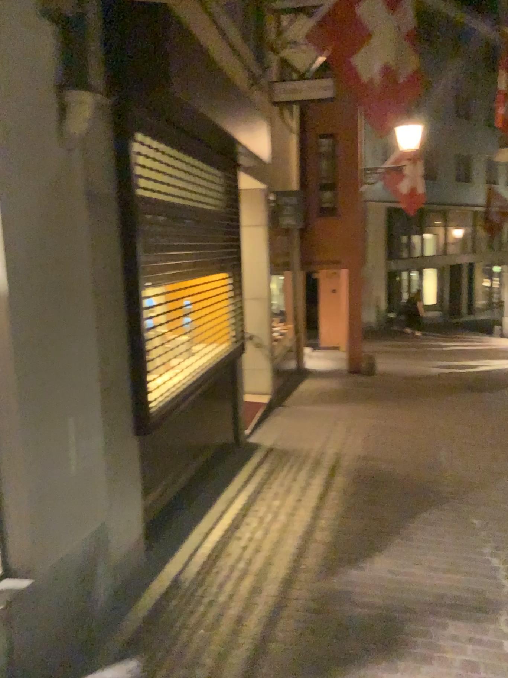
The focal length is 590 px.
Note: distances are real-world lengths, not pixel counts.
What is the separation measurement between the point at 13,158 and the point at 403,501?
3687mm

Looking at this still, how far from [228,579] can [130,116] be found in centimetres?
265

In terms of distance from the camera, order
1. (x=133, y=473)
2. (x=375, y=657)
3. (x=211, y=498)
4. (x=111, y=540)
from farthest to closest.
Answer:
(x=211, y=498) → (x=133, y=473) → (x=111, y=540) → (x=375, y=657)

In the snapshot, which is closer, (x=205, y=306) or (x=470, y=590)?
(x=470, y=590)

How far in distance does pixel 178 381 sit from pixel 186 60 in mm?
2067

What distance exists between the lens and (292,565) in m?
3.55

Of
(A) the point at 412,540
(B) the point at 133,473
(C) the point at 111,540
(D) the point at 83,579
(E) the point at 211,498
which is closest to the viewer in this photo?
(D) the point at 83,579

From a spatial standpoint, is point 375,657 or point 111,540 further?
point 111,540

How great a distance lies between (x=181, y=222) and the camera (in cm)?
419

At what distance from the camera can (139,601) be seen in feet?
10.2

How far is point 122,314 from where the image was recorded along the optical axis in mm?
3299

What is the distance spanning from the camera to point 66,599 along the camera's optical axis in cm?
271

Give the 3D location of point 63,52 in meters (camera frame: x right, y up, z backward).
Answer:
(-0.85, 1.28, -2.64)

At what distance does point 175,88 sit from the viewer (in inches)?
139

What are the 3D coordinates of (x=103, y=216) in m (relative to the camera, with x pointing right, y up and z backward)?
(-0.79, 0.64, -3.11)

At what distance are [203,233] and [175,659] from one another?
3.02 metres

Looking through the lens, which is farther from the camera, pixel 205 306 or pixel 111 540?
pixel 205 306

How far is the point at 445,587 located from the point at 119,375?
2153 mm

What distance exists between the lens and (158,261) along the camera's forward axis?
379 centimetres

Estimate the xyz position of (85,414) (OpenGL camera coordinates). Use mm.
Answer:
(-810, -365, -2877)

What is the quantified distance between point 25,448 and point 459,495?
3.59 metres

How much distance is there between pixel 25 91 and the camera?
2364mm

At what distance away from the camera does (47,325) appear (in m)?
2.54
